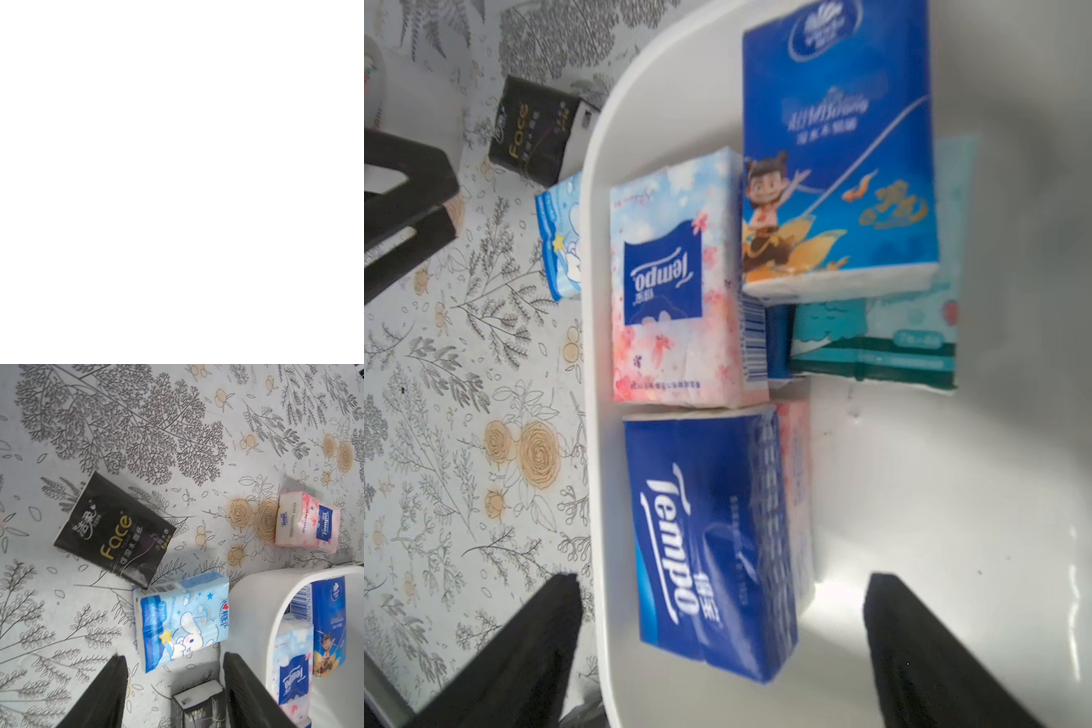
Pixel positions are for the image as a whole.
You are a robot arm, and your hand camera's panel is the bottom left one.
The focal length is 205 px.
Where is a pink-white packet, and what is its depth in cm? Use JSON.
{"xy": [306, 524], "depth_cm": 20.2}
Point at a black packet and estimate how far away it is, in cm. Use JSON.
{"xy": [113, 531], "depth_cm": 12.2}
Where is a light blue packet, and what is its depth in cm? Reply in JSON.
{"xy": [179, 619], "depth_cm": 14.3}
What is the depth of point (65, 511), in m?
0.131
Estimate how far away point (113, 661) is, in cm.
8.5
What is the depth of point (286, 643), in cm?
14.8
